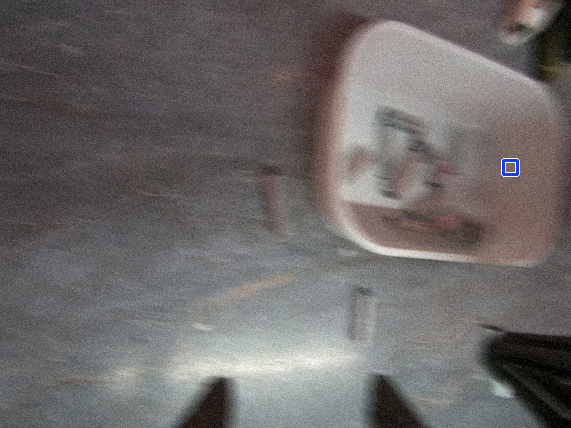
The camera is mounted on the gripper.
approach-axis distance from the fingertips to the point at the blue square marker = 9.5 inches.
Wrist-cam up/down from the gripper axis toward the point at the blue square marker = Up.
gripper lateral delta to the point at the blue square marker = Right by 9.4 inches.
